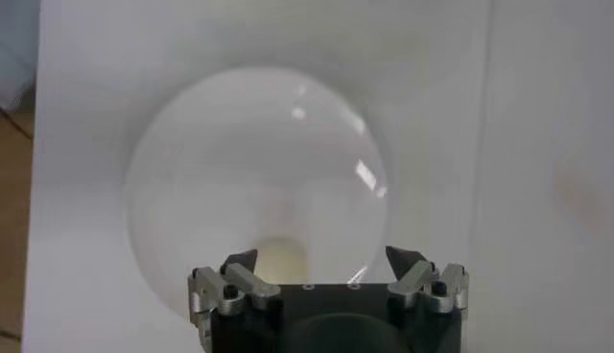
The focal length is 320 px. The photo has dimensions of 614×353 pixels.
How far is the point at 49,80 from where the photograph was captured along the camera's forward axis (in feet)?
0.997

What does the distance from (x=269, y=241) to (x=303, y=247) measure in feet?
0.152

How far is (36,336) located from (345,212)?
1.163 feet

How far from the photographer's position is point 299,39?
394 millimetres

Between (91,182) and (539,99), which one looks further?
(539,99)

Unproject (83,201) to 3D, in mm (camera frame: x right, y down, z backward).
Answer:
(-229, 20, -317)

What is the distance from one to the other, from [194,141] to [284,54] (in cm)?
15.3

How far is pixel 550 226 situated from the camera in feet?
1.488

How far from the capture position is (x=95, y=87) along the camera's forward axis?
31.8 cm

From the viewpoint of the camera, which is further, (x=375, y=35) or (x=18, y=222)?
(x=18, y=222)

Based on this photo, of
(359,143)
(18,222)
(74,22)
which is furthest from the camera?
(18,222)

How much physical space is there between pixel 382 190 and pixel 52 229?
382 mm

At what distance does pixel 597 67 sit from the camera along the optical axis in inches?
17.43

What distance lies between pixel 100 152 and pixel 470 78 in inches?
20.67

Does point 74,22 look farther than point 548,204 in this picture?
No

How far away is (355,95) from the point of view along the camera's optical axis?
42.5 cm

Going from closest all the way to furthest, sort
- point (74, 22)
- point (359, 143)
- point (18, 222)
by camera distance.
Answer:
point (74, 22), point (359, 143), point (18, 222)

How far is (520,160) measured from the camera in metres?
0.493

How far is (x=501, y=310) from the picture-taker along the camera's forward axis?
483 millimetres

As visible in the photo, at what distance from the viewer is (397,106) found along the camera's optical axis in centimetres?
45.2

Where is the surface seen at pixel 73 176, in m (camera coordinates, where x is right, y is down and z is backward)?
(-0.236, -0.005, -0.313)

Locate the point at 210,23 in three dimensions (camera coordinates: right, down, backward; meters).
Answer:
(-0.112, -0.180, -0.356)

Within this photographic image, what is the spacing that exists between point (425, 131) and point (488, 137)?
0.122 meters
